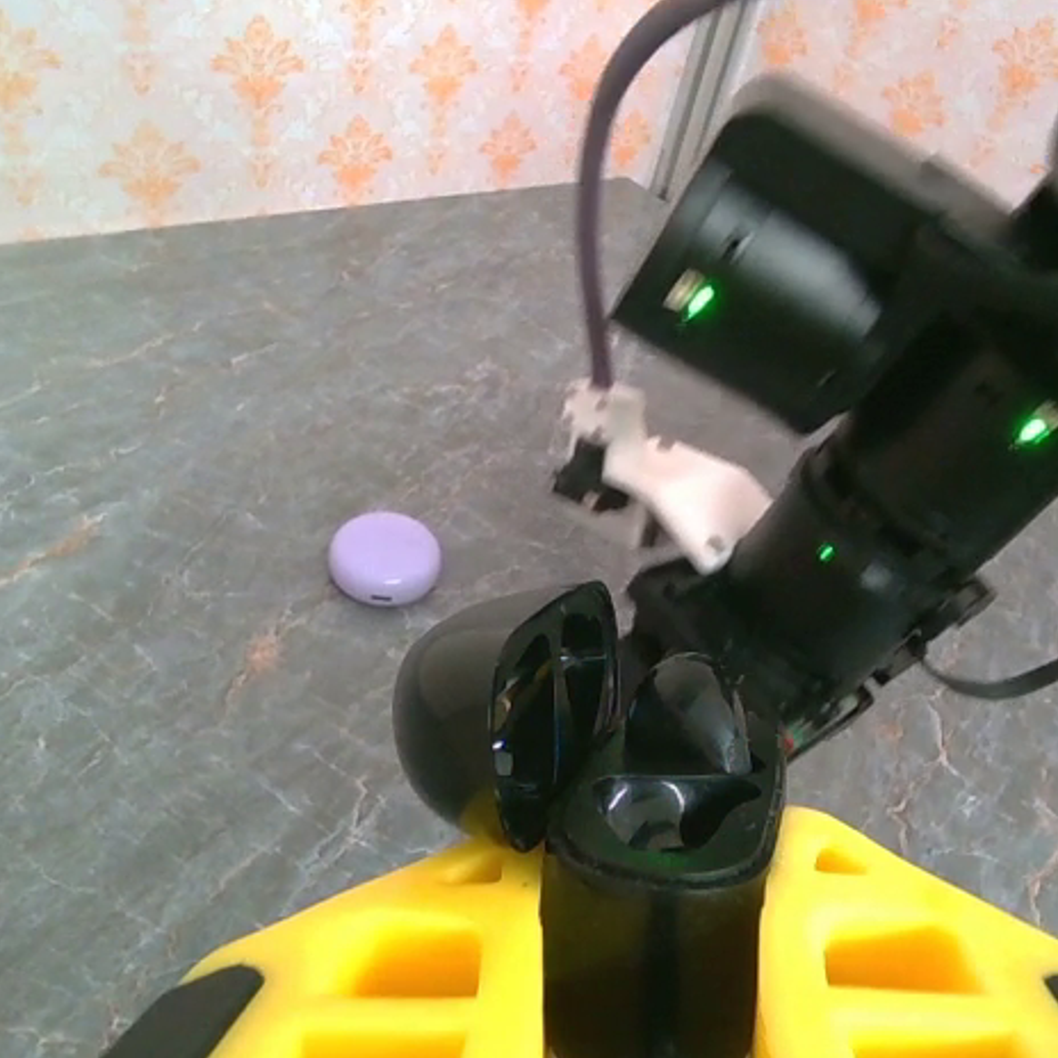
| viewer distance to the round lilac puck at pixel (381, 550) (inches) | 15.7 |
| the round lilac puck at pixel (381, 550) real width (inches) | 1.9 |
